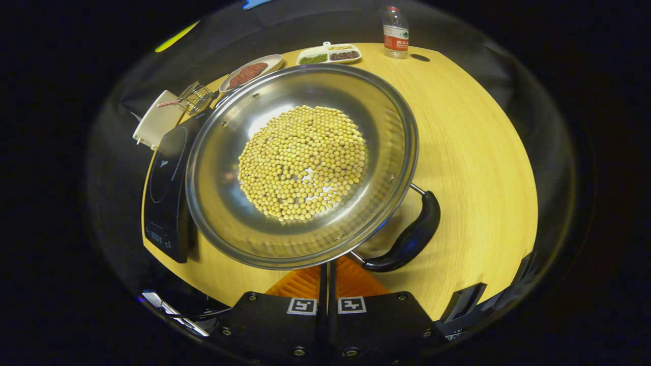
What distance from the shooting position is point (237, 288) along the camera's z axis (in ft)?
0.57

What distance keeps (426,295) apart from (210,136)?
38.1 centimetres

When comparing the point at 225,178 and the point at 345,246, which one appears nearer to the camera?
the point at 345,246

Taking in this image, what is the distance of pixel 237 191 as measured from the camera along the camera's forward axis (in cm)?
19.2

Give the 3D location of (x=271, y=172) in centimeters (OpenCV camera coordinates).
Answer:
(-6.8, -2.1, 19.1)

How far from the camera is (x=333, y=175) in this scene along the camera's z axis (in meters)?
0.17

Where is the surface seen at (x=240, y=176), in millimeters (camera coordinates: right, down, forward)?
(-118, -17, 200)

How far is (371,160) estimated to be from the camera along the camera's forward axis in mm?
165

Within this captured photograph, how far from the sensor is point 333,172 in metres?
0.17

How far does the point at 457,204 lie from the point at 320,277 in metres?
0.18

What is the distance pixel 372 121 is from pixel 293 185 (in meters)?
0.12

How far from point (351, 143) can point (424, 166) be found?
0.329 feet

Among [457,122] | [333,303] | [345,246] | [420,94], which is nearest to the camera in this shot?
[333,303]

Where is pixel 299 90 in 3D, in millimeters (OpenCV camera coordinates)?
(-39, -158, 194)

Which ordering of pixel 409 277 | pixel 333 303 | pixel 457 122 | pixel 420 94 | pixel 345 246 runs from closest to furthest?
pixel 333 303, pixel 345 246, pixel 409 277, pixel 457 122, pixel 420 94

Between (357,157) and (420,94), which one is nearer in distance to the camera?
(357,157)

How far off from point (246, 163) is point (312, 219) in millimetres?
127

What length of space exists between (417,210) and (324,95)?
0.20 meters

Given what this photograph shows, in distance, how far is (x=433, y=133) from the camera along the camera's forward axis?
188 millimetres

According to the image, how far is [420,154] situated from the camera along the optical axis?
18.5cm

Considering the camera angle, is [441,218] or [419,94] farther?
[419,94]

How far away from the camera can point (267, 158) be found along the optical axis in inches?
7.73

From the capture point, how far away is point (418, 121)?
0.652 ft
